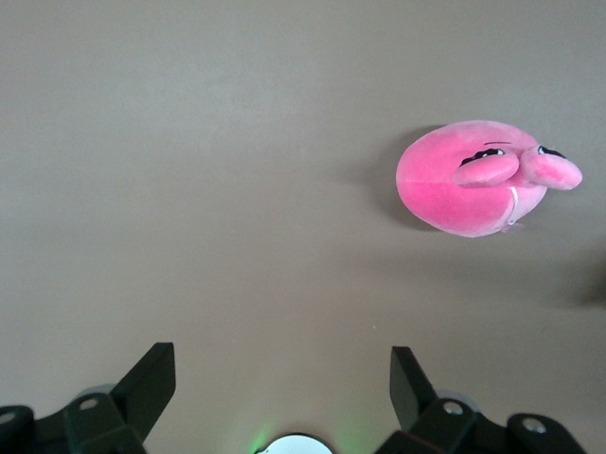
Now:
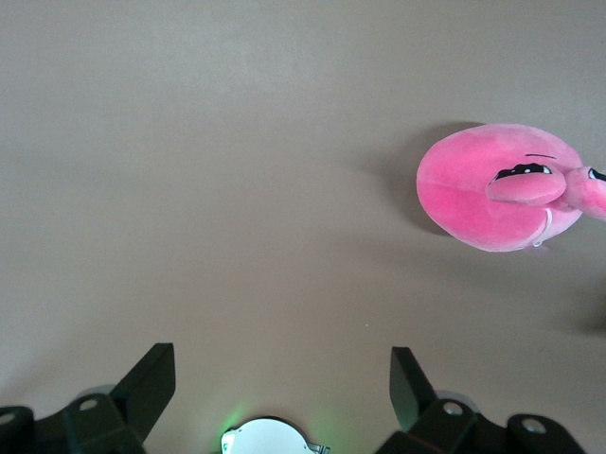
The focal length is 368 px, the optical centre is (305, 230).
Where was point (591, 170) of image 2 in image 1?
[540, 147]
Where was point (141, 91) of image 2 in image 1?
[141, 139]
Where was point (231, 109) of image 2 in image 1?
[222, 144]
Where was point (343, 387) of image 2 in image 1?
[361, 393]
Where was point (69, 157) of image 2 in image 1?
[82, 207]
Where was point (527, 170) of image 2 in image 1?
[485, 155]
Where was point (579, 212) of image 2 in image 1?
[542, 187]
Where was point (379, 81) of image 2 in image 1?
[350, 101]
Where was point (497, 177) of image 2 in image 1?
[461, 165]
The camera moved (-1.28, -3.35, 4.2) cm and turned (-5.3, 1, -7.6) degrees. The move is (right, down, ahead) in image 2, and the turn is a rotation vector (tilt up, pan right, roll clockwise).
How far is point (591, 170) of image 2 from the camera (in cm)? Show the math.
Same point in image 1: (540, 147)
Lens distortion: small
Corrected for the turn = (540, 147) rotated by (5.3, -1, 7.6) degrees = (547, 144)
Parallax in x = 547 - 591 = -44 px
Pixels from centre = 547 - 305 = 242 px
Depth = (focal length · move right - pixels from centre · move ahead) / parallax = (368 · (-1.28) - 242 · 4.2) / (-44) = (-471.04 - 1016.4) / (-44) = -1487.44 / (-44) = 33.8 cm
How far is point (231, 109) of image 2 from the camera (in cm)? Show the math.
Same point in image 1: (222, 144)
Lens distortion: small
Corrected for the turn = (222, 144) rotated by (5.3, -1, 7.6) degrees = (228, 96)
Parallax in y = 96 - 109 = -13 px
Pixels from centre = 96 - 230 = -134 px
Depth = (focal length · move down - pixels from centre · move ahead) / parallax = (368 · (-3.35) - (-134) · 4.2) / (-13) = (-1232.8 - (-562.8)) / (-13) = -670 / (-13) = 51.5 cm
